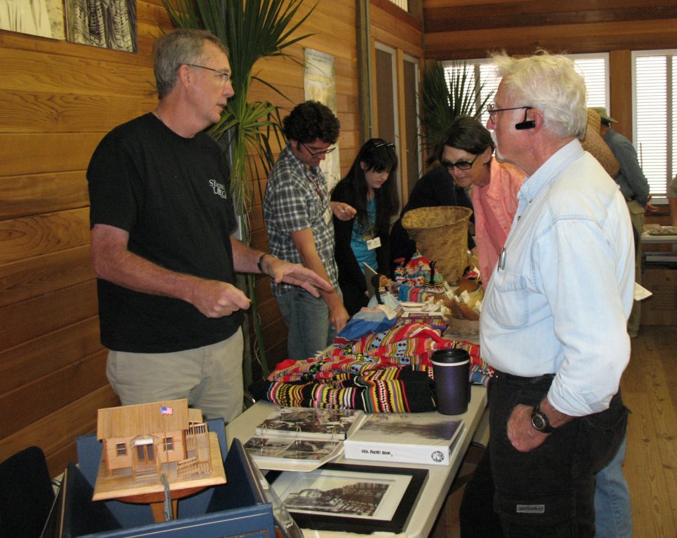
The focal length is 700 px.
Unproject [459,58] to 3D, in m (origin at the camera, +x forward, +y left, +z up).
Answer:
(8.06, -1.40, 2.43)

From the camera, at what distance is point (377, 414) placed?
72.0 inches

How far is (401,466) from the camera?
1.55 metres

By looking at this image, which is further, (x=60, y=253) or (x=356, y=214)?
(x=356, y=214)

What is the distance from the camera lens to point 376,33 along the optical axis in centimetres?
637

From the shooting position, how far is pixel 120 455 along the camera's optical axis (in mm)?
1116

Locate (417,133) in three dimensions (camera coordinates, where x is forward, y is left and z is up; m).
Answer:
(7.86, -0.89, 1.53)

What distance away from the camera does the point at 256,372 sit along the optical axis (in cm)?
396

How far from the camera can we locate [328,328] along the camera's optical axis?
3.07 meters

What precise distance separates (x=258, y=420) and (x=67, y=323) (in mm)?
900

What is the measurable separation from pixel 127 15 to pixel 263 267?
1.26 m

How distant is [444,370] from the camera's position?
180 centimetres

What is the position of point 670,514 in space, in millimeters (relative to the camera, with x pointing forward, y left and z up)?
(2922, -1388, -1027)

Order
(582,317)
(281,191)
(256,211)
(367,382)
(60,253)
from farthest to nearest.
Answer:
(256,211), (281,191), (60,253), (367,382), (582,317)

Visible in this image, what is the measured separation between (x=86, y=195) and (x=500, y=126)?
1558mm

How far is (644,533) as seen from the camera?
278cm

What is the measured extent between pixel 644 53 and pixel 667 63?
27cm

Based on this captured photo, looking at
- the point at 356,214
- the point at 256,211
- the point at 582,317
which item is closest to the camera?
the point at 582,317

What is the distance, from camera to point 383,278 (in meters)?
3.30

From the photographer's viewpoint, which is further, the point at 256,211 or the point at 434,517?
the point at 256,211

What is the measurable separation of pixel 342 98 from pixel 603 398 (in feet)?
14.6

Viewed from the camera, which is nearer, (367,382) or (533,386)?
(533,386)

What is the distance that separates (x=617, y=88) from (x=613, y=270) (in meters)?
6.98
